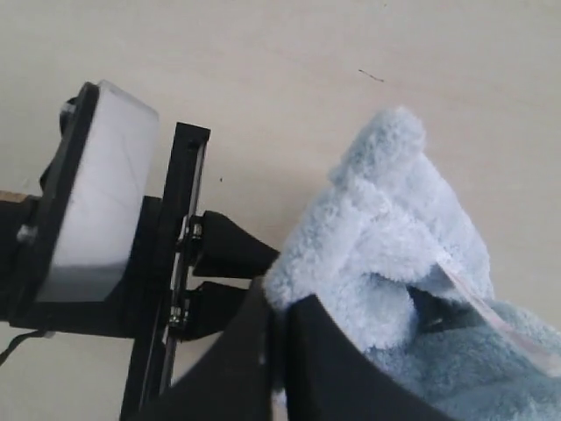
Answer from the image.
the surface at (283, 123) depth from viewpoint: 0.36 m
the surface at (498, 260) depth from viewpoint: 0.30 m
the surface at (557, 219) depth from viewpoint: 0.30 m
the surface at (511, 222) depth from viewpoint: 0.30 m
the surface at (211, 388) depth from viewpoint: 0.07 m
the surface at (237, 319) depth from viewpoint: 0.09 m
